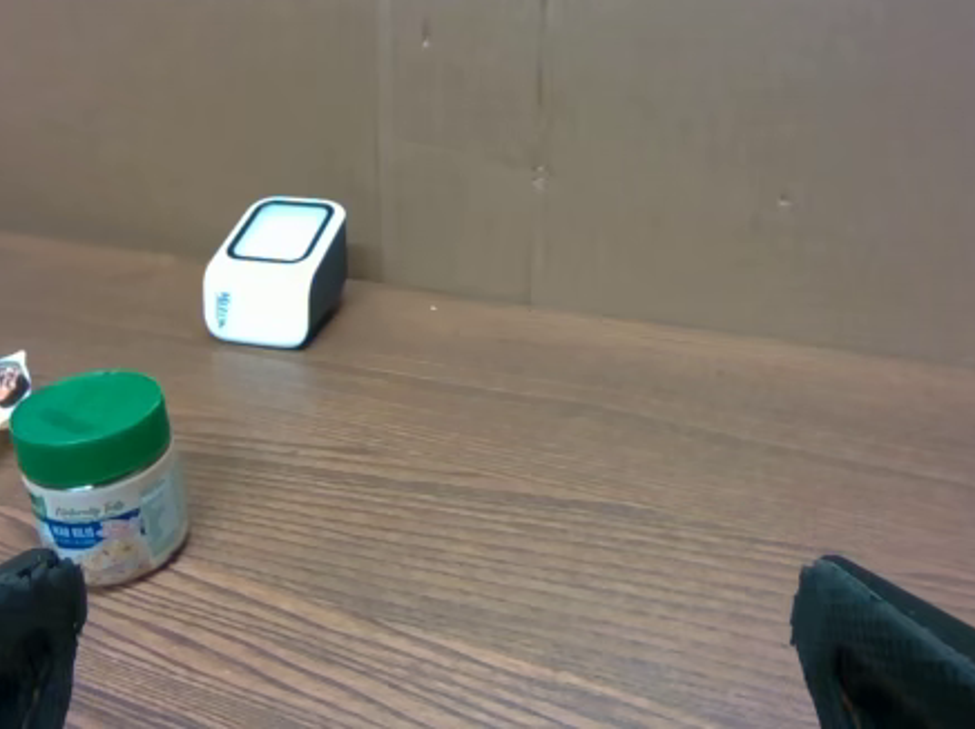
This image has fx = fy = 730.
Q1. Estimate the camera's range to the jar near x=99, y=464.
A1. 31.0 cm

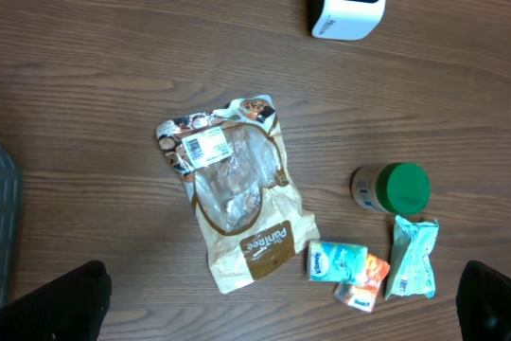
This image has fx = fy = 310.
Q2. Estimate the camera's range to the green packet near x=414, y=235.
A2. 43.4 cm

